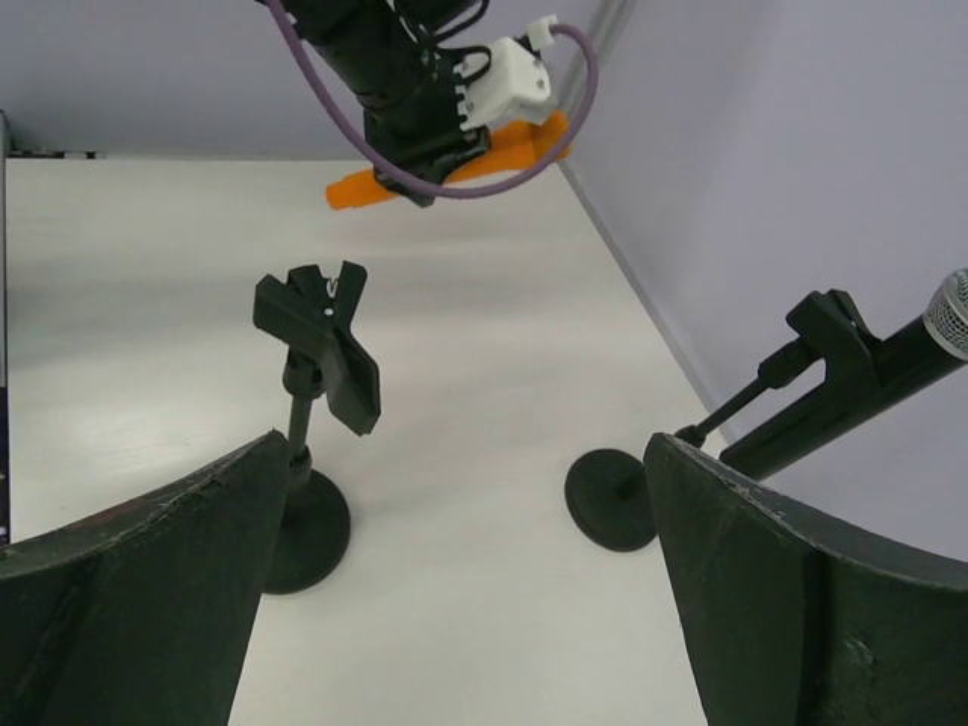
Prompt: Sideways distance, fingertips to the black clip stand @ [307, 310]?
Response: left: 0.072m

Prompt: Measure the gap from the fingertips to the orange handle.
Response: about 0.390m

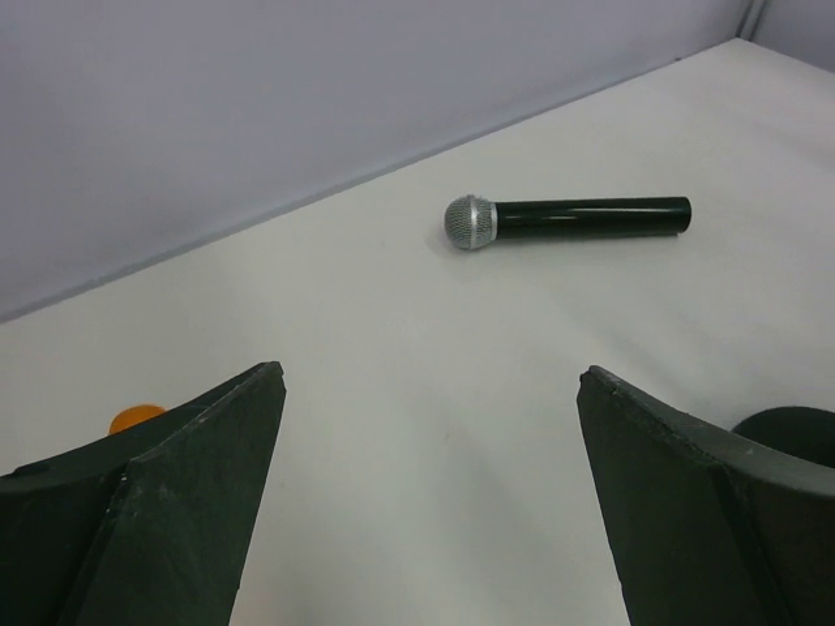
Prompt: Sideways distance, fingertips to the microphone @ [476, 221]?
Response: right: 0.044m

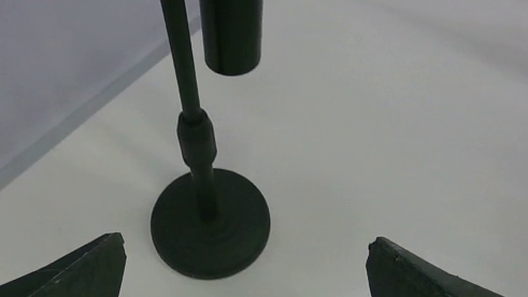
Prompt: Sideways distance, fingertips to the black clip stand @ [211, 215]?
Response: left: 0.027m

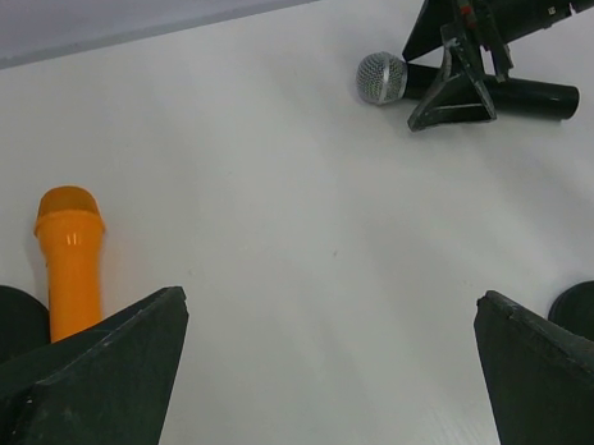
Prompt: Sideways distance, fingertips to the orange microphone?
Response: left: 0.192m

